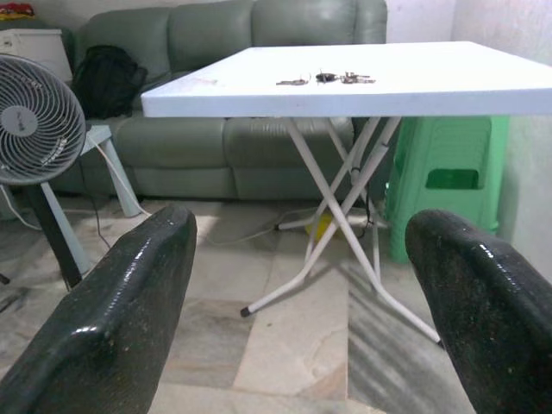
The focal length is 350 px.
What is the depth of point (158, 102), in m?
0.668
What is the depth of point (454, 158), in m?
1.083
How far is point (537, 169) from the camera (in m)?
0.969
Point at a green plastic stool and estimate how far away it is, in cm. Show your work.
Pixel: (449, 159)
Edges: (389, 183), (499, 194)
Size in the image = sqrt((499 - 389)^2 + (194 - 183)^2) = 111 px
Real size ≈ 36.2 cm
Depth = focal length * real size / size in the image = 350 * 36.2 / 111 = 114.1 cm
